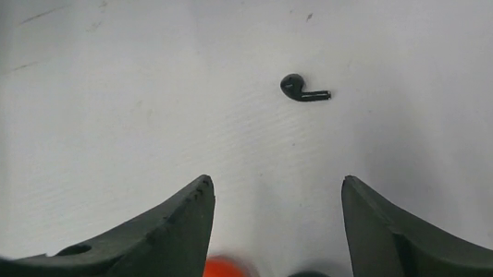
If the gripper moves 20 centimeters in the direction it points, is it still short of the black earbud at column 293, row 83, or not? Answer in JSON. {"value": false}
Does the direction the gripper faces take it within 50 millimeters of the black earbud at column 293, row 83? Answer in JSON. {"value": true}
